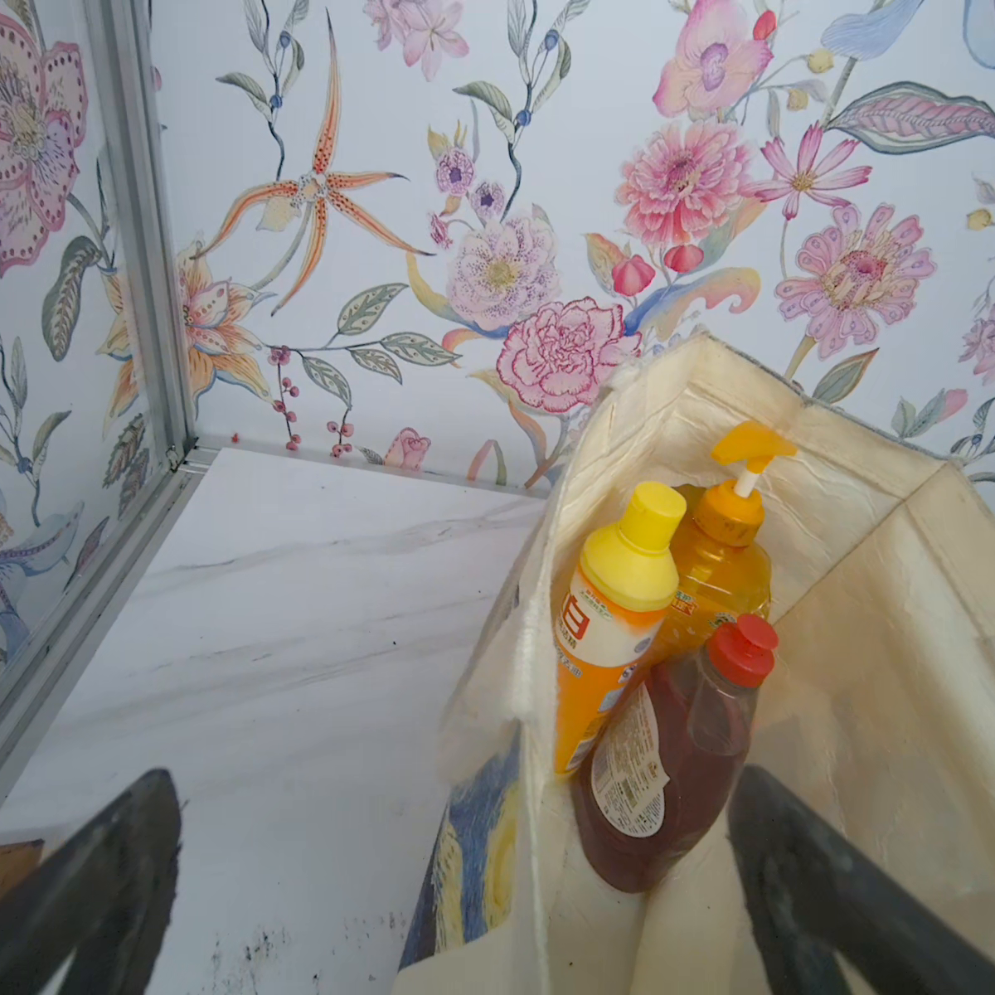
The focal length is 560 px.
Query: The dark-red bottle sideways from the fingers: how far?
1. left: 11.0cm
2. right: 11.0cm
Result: 2
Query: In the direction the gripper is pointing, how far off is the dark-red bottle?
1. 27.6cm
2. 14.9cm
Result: 2
